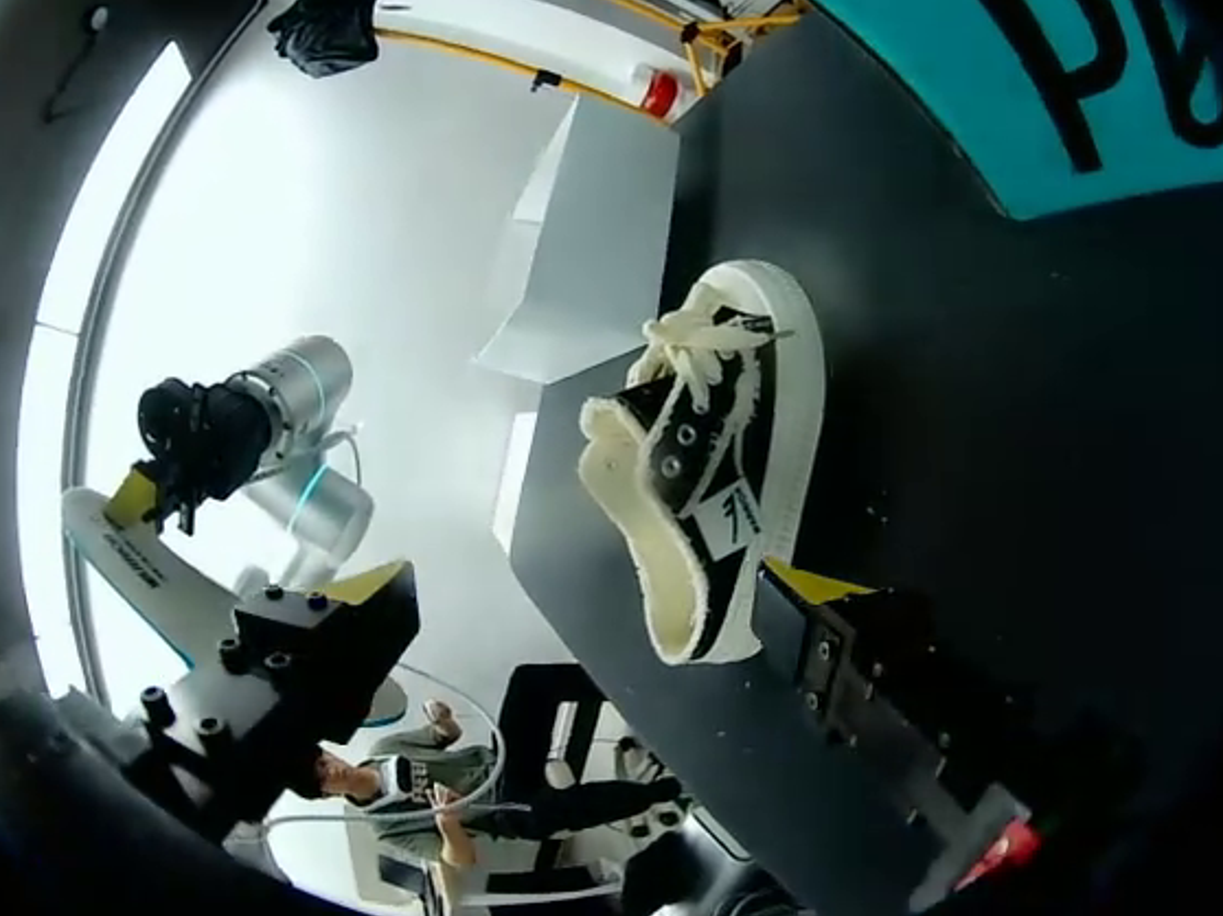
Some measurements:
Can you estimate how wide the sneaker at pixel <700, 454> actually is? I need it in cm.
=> 13.2 cm
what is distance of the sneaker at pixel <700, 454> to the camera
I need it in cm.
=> 22.8 cm
